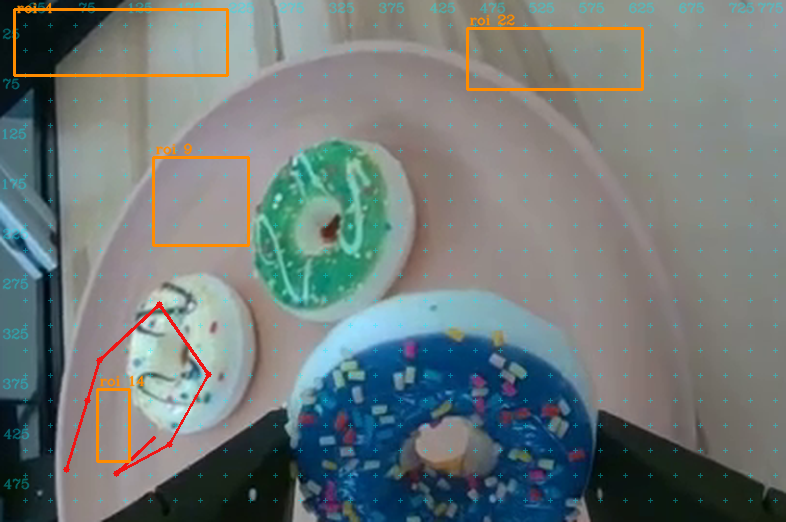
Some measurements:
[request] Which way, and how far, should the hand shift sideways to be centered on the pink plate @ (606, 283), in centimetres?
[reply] My estimate is 3.4 cm to the right.
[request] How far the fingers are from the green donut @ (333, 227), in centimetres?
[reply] Looks like 7.4 cm.
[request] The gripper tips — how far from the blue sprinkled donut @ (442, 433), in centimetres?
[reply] I'd put it at 1.2 cm.
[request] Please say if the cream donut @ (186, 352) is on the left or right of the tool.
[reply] Confirmed: left.
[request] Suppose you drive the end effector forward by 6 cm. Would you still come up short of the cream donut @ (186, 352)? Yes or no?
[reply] Yes
